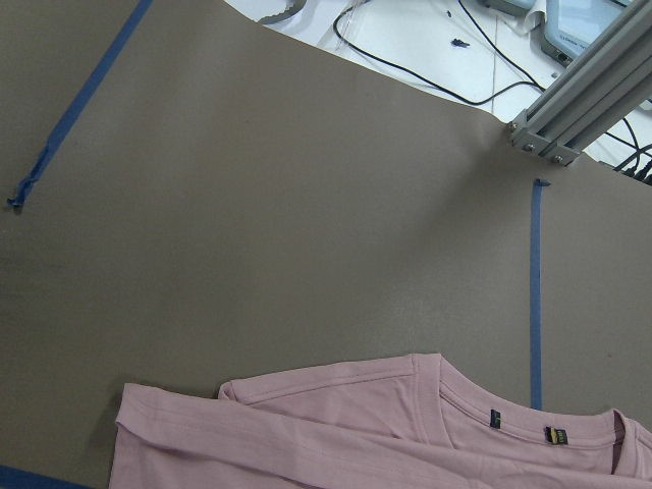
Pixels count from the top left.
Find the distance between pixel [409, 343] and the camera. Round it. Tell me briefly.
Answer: The depth is 14 in.
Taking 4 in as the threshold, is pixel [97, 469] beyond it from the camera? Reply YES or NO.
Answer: YES
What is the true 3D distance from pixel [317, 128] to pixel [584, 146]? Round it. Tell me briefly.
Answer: 10 in
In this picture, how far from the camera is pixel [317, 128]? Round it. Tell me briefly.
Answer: About 16 in from the camera.
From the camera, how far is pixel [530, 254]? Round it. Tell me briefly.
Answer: Around 17 in.
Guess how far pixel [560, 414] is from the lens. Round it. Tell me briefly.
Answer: The depth is 14 in.
